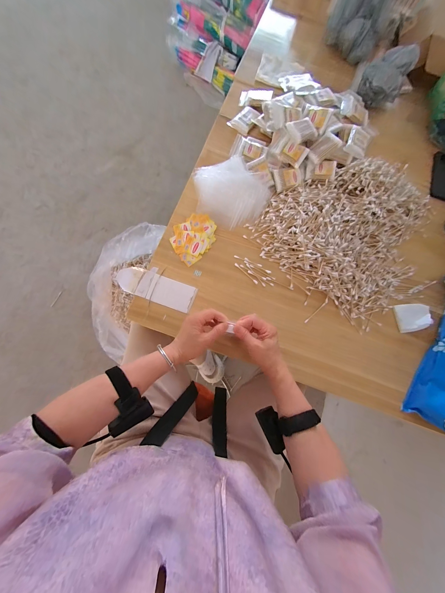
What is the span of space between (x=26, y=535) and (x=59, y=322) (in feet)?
3.420

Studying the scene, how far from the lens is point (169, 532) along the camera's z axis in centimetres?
18.1

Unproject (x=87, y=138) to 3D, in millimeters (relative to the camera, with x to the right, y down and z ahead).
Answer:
(-802, -934, 1254)

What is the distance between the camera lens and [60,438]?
0.888 ft

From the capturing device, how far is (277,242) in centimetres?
51.5

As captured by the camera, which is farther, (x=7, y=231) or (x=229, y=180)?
(x=7, y=231)

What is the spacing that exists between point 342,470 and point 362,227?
1.620 feet

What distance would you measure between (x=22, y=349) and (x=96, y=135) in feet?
4.159

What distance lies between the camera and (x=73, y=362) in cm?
93.7

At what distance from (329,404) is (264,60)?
1.191 m

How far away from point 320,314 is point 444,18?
0.976 meters

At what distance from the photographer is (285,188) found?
0.549 m

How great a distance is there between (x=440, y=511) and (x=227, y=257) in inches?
26.89

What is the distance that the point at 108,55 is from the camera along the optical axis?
1372 mm

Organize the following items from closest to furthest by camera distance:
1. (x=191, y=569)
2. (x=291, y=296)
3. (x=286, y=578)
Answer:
1. (x=191, y=569)
2. (x=286, y=578)
3. (x=291, y=296)

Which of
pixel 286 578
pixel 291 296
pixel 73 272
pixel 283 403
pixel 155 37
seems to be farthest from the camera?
pixel 155 37

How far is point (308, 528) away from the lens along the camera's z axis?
25.9 centimetres

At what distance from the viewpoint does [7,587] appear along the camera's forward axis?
14.5 centimetres

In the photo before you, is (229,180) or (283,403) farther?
(229,180)

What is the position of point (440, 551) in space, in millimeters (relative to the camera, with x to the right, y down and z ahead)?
(422, 494, 410)

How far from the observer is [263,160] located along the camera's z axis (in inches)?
21.10

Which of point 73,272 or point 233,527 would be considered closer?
point 233,527

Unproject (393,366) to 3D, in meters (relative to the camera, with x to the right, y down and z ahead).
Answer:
(0.372, 0.153, 0.461)
